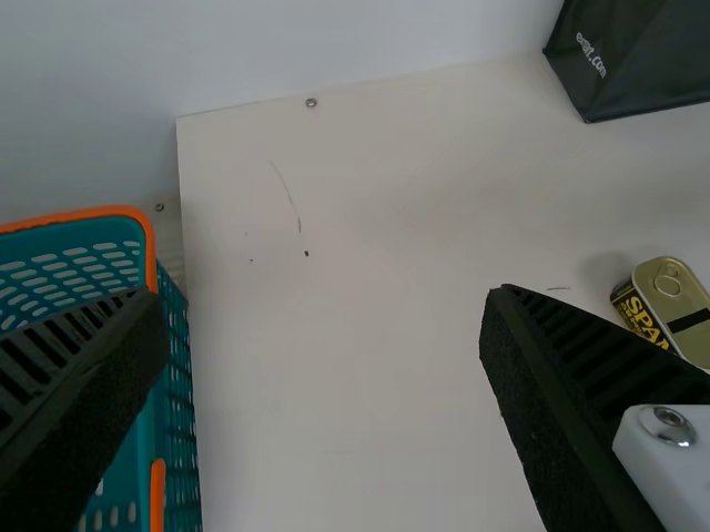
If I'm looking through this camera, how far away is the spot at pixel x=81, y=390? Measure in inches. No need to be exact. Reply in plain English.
The estimated depth of the spot at pixel x=81, y=390 from the camera is 3 in.

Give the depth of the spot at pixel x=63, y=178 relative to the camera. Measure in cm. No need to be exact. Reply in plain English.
The spot at pixel x=63, y=178 lies at roughly 57 cm from the camera.

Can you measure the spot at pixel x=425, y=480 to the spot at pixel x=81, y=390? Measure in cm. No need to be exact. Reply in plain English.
The actual distance between the spot at pixel x=425, y=480 and the spot at pixel x=81, y=390 is close to 35 cm.

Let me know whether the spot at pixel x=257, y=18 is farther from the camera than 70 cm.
no

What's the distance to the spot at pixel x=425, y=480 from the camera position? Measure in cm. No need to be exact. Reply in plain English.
The camera is separated from the spot at pixel x=425, y=480 by 36 cm.

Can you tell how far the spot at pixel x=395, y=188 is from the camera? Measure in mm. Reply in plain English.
The distance from the camera to the spot at pixel x=395, y=188 is 486 mm.

